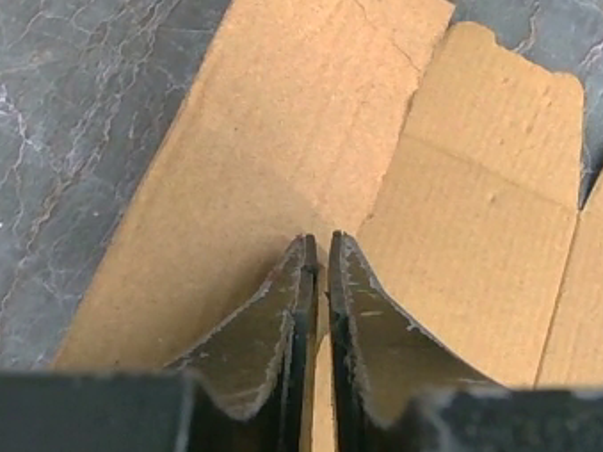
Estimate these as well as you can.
Depth reading at the point at <408, 207>, in m?
0.239 m

Distance between the point at <538, 61> and the point at <543, 282> please
Report lengths in m.
0.089 m

Distance from camera to the point at <538, 61> minus distance to the point at <303, 173>: what is it, in m?
0.117 m

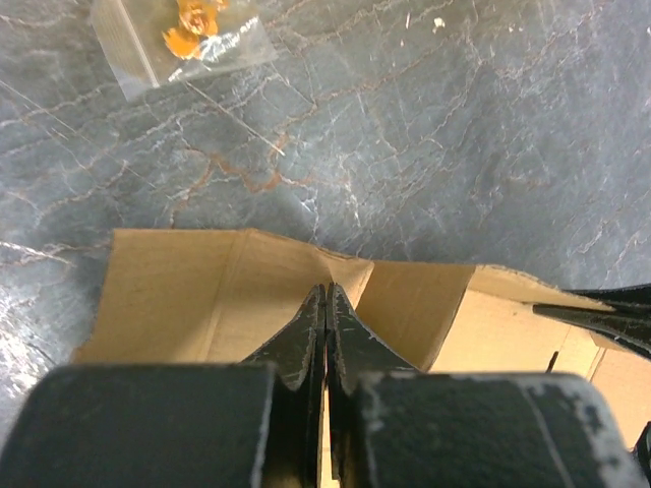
Depth reading at the point at <57, 112>, in m?
0.129 m

Distance between the point at <57, 112> and the point at <352, 132> please
Report lengths in m.
0.117 m

Distance from camera to the point at <593, 89> minus distance to the point at <50, 37>: what is it, in m?
0.177 m

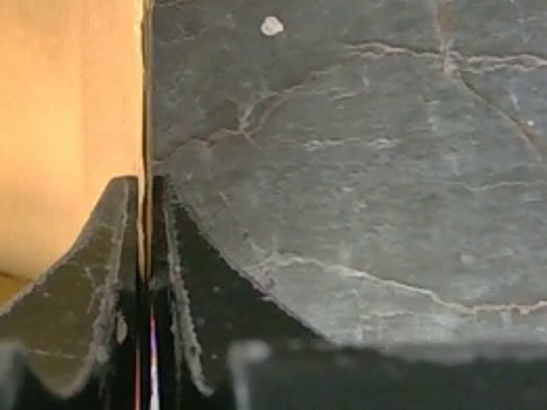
Depth reading at the point at <135, 283>, in m?
0.101 m

Distance between the point at <135, 283> and the point at <17, 199> please
Report lengths in m.
0.221 m

Distance from camera to the point at <346, 337> minus distance to the point at <422, 375>: what is it, in m?
0.238 m

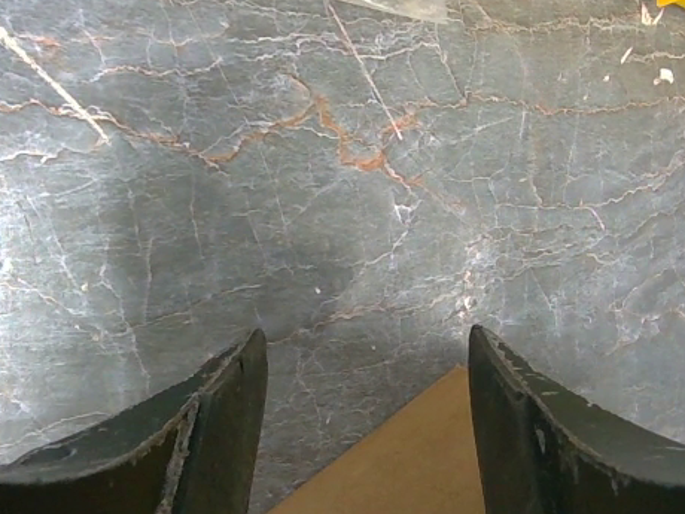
Depth reading at the point at <669, 310>, in m?
0.249 m

Distance between the point at <591, 268> and the point at <51, 316> please
Report lengths in m.
0.193 m

Distance from camera to the point at <322, 228> minus distance to the point at <515, 489>: what is it, in m?
0.090 m

